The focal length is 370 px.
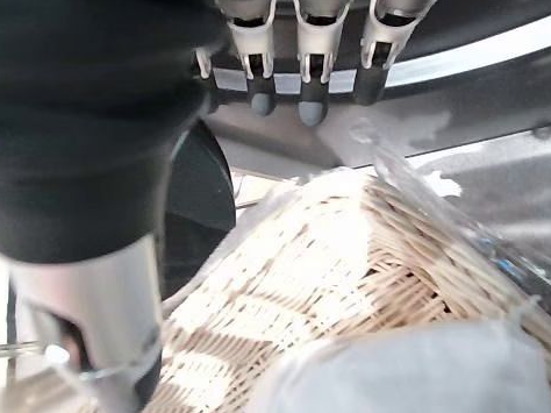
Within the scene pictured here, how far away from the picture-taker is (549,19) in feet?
0.656

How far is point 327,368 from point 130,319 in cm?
13.0

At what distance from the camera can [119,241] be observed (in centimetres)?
6.5

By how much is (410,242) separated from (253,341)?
0.119 m

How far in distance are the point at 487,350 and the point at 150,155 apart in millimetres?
161

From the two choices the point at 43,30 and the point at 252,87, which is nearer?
the point at 43,30

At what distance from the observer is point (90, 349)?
70 millimetres

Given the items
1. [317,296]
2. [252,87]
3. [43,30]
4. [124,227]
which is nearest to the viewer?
[43,30]

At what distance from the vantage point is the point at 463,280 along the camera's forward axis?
0.629 ft

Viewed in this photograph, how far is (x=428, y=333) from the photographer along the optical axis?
168 mm

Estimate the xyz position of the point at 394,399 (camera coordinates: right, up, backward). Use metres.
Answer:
(0.052, -0.085, -0.165)

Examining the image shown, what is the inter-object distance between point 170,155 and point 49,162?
0.019 metres

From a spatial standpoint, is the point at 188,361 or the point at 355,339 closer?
the point at 355,339

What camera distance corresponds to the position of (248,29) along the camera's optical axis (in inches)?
5.22

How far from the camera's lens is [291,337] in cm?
23.8

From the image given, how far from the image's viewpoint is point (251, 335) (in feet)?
0.789

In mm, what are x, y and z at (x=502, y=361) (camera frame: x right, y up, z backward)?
(93, -64, -155)

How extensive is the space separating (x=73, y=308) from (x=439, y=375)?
6.00 inches

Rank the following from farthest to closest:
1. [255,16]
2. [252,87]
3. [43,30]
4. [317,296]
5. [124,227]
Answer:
[317,296], [252,87], [255,16], [124,227], [43,30]

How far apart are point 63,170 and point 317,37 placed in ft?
0.379

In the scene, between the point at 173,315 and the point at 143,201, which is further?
the point at 173,315

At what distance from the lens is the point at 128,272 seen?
6.8 cm

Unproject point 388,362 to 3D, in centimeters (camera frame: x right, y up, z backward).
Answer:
(5.1, -7.1, -17.0)
